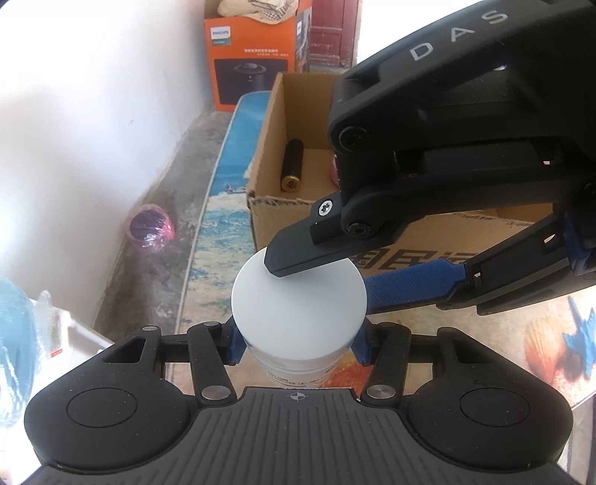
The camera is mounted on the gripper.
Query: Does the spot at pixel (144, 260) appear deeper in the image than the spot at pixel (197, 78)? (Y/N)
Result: N
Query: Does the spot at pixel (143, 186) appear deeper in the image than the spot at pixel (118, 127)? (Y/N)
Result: Y
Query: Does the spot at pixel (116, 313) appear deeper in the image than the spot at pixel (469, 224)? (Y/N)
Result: Y
